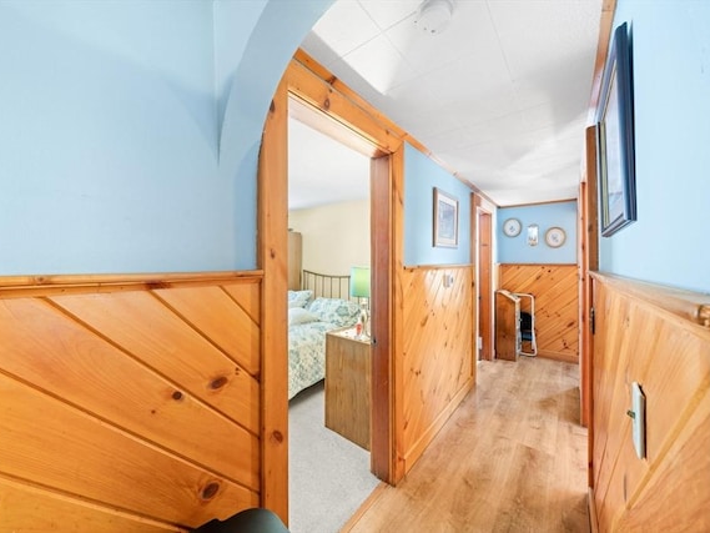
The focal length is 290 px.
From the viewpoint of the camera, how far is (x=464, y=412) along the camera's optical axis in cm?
283

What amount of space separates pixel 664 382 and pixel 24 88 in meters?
1.39

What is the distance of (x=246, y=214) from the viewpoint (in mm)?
1029

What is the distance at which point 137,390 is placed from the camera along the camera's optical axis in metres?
0.75

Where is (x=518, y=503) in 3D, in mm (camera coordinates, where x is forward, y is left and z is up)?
(1769, -945, -1386)

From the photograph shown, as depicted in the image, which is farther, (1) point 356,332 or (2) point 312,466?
(1) point 356,332

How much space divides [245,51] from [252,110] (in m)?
0.15

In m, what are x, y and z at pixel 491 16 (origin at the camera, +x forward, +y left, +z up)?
(1.08, -0.48, 0.90)

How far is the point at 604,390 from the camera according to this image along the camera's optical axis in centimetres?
129

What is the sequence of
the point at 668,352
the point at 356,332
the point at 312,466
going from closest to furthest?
the point at 668,352, the point at 312,466, the point at 356,332

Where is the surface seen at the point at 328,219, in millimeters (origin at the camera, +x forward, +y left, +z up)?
(4826, 457, 784)

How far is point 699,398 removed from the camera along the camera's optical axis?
406mm

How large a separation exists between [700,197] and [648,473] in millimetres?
542

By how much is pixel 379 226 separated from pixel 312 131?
863 mm

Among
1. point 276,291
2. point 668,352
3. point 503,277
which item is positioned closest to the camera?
point 668,352

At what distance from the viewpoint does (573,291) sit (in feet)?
13.9

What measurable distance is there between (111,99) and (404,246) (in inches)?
64.9

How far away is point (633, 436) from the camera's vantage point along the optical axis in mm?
735

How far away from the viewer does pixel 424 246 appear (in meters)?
2.34

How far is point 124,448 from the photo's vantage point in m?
0.72

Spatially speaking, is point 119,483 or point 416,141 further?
point 416,141

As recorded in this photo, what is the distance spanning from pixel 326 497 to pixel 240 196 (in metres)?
1.85
